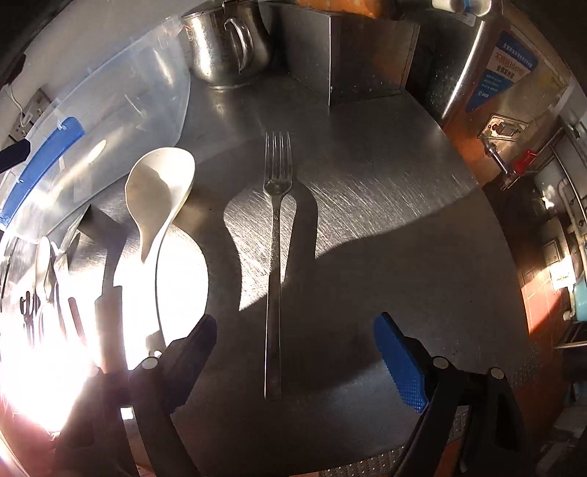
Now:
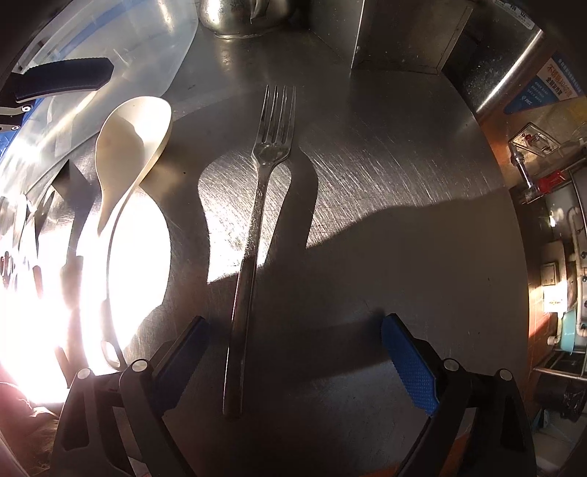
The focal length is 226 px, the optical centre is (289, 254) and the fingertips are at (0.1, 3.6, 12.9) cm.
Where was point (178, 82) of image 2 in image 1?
[187, 132]
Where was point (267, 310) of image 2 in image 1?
[293, 307]
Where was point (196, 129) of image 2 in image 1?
[214, 172]
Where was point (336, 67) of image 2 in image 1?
[317, 106]
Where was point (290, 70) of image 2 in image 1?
[279, 114]
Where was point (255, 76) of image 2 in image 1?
[251, 123]
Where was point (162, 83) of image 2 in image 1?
[174, 134]
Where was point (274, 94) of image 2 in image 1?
[272, 139]
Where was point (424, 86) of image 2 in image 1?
[391, 108]
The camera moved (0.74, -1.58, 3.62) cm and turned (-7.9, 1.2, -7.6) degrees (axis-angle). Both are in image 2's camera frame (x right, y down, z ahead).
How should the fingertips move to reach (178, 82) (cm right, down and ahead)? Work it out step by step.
Same point in image 1: (187, 132)
Lens distortion: too large to triangulate
Depth by eye ≈ 14.6 cm
Right of the camera ≈ -10.4 cm
Down from the camera ≈ -16.2 cm
From the fingertips = (right, down, depth) − fingertips = (-10.4, -16.2, 14.6) − (0.1, 3.6, 12.9) = (-10.5, -19.8, 1.7) cm
Would the fingertips close on that exact spot? no
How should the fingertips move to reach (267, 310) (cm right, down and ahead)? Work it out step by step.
Same point in image 1: (293, 307)
Lens distortion: small
Corrected for the turn = (293, 307) rotated by (7.9, -1.2, 7.6) degrees = (283, 275)
Disparity in y = 275 − 310 = -35 px
Pixels from centre = 275 − 254 = 21 px
Depth = (focal length × move down − pixels from centre × move ahead) / disparity = (226 × (-1.58) − 21 × 3.62) / (-35) = (-357.08 − 76.02) / (-35) = -433.1 / (-35) = 12.4 cm
Right of the camera = (x − centre x) × depth / focal length = (267 − 289) × 12.4 / 226 = -1.2 cm
Down from the camera = (y − centre y) × depth / focal length = (310 − 254) × 12.4 / 226 = 3.1 cm
From the fingertips = (right, down, depth) − fingertips = (-1.2, 3.1, 12.4) − (0.1, 3.6, 12.9) = (-1.3, -0.5, -0.5) cm
Would the fingertips close on that exact spot? yes
